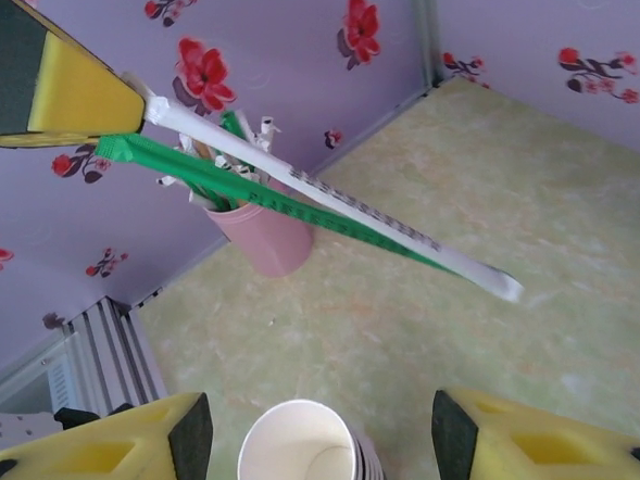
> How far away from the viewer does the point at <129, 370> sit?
63 centimetres.
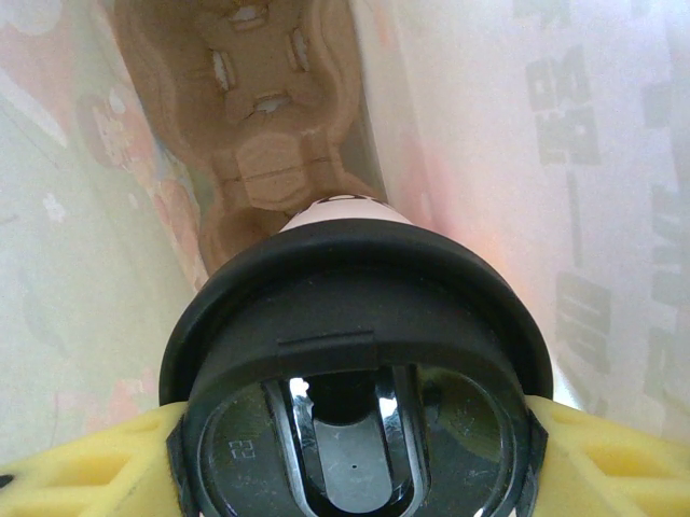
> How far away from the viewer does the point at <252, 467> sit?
8 centimetres.
